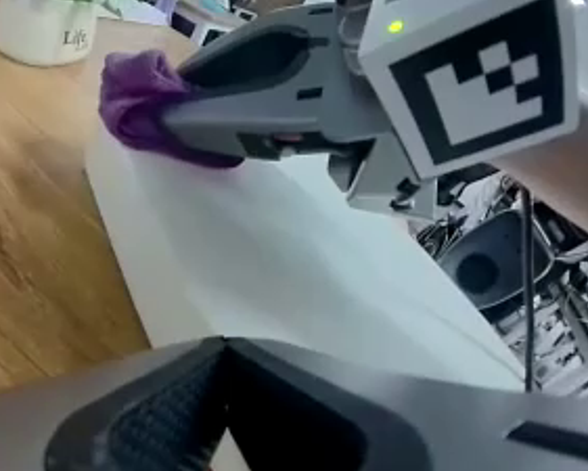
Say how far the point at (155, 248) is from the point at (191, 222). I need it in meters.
0.022 meters
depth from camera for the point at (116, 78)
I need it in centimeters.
14.7 centimeters
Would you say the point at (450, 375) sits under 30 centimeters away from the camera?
Yes
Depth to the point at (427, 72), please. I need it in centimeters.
8.5 centimeters
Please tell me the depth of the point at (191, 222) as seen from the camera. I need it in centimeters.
15.2 centimeters
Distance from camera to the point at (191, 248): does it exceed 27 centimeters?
No
